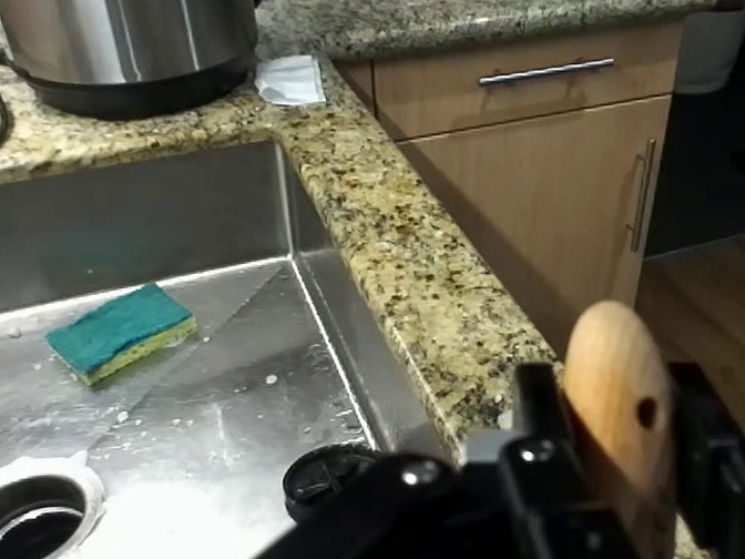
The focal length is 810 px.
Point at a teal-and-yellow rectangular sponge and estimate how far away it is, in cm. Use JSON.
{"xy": [124, 331], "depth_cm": 74.3}
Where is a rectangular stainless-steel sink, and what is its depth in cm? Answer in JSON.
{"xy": [174, 215], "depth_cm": 78.6}
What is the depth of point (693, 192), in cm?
237.2
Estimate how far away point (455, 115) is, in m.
1.102
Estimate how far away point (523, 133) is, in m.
1.165
